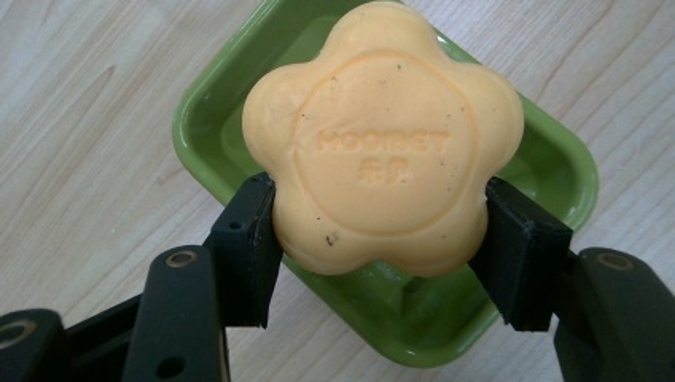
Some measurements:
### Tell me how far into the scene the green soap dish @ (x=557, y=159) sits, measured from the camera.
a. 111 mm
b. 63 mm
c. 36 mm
a. 111 mm

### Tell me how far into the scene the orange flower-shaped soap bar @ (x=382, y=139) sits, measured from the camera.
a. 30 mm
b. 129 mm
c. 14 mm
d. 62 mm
d. 62 mm

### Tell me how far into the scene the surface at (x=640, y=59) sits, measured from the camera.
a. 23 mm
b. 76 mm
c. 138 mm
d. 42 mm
c. 138 mm

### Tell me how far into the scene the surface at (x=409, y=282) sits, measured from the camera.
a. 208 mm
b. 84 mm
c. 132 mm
c. 132 mm

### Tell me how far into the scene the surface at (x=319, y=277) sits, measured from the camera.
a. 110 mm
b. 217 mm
a. 110 mm

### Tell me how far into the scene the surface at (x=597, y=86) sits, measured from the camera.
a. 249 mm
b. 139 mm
b. 139 mm

